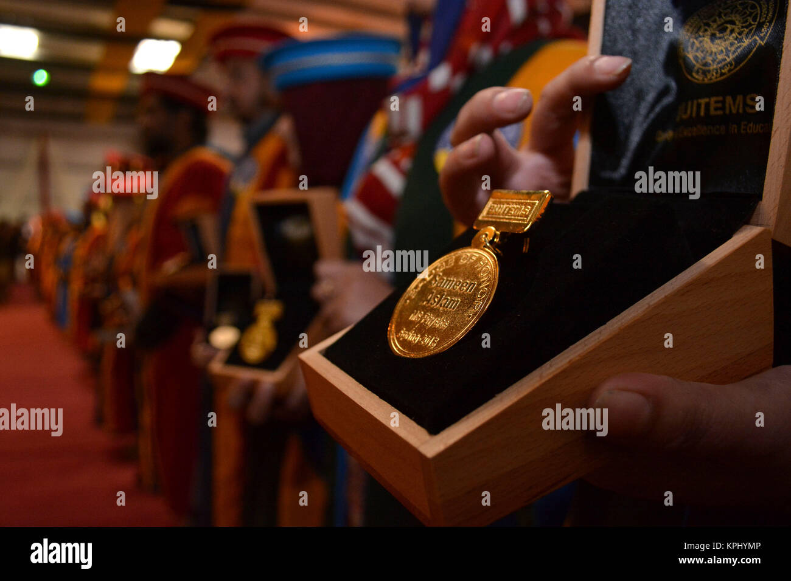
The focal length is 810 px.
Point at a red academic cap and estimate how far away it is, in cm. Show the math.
Position in the image: (244, 39)
Edge pixels: (209, 45), (288, 34)
Size in the image = sqrt((288 - 209)^2 + (45 - 34)^2) = 80 px
Physical size: about 23.3 cm
Distance = focal length * physical size / size in the image = 810 * 23.3 / 80 = 235.9 cm
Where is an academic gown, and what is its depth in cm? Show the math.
Position in the image: (244, 255)
Edge pixels: (221, 524), (263, 116)
Size in the image = sqrt((263 - 221)^2 + (524 - 116)^2) = 410 px
Physical size: about 111.6 cm
Distance = focal length * physical size / size in the image = 810 * 111.6 / 410 = 220.5 cm
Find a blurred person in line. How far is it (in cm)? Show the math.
Position in the image: (241, 253)
Edge pixels: (221, 522), (257, 24)
Size in the image = sqrt((257 - 221)^2 + (522 - 24)^2) = 499 px
Physical size: about 138.1 cm
Distance = focal length * physical size / size in the image = 810 * 138.1 / 499 = 224.2 cm
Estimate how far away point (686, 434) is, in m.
0.911
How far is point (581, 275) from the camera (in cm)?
91.4
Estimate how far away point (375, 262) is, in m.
1.612
